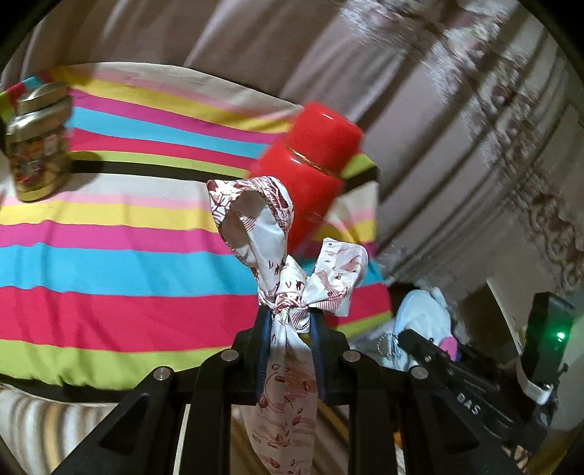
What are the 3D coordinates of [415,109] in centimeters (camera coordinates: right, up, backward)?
(39.0, 41.1, -55.5)

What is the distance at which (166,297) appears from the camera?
0.237 meters

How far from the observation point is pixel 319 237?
0.472 metres

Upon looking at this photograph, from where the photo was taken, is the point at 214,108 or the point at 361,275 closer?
the point at 361,275

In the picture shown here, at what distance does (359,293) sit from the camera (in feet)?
1.367

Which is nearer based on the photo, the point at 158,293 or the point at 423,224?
the point at 158,293

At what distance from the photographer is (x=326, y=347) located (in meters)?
0.083

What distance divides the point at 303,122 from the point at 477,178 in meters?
0.999

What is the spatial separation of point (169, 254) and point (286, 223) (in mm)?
233

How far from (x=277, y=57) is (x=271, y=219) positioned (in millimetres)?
604

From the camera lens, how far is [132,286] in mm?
220

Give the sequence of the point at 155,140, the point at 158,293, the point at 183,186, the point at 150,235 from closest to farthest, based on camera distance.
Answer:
1. the point at 158,293
2. the point at 150,235
3. the point at 183,186
4. the point at 155,140

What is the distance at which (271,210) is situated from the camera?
10.4 centimetres

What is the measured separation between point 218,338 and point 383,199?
2.782 ft

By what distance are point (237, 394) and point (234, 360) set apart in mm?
13

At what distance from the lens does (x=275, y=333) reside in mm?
103

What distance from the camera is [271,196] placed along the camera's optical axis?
0.356 feet

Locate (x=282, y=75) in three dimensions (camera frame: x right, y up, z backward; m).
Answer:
(-0.025, 0.466, -0.529)

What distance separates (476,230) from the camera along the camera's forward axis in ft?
4.119

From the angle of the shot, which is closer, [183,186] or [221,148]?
[183,186]

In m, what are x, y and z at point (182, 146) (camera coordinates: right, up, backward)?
(-0.261, 0.223, -0.469)

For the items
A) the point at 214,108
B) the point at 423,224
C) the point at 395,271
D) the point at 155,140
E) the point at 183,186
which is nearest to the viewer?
the point at 183,186

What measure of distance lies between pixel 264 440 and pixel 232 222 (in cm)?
12.0
